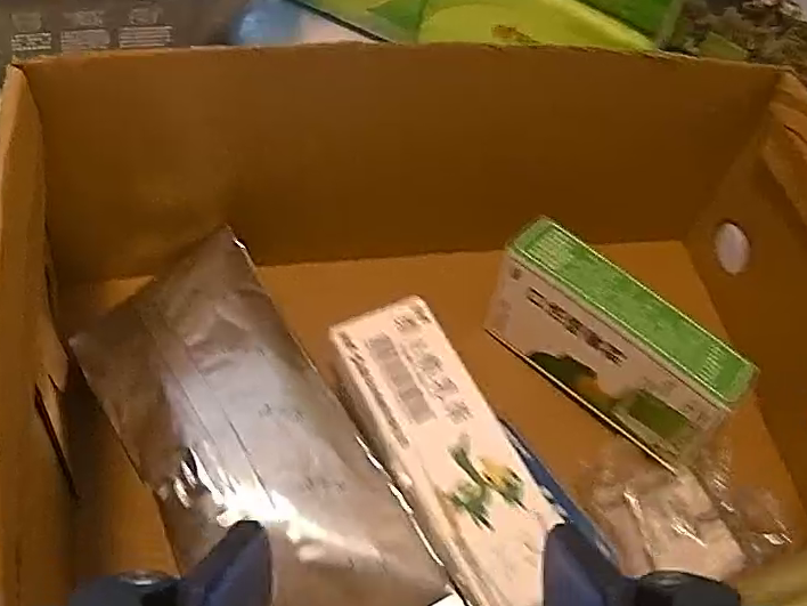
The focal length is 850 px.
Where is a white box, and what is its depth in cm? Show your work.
Pixel: (481, 511)
Edges: (401, 490), (502, 429)
Apparent size = √((502 - 401)² + (490 - 429)²) = 118 px
Physical size ≈ 4.2 cm
Depth = focal length · physical size / apparent size = 850 · 4.2 / 118 = 30.3 cm
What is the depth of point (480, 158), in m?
0.363
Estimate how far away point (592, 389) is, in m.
0.369
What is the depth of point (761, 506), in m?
0.368
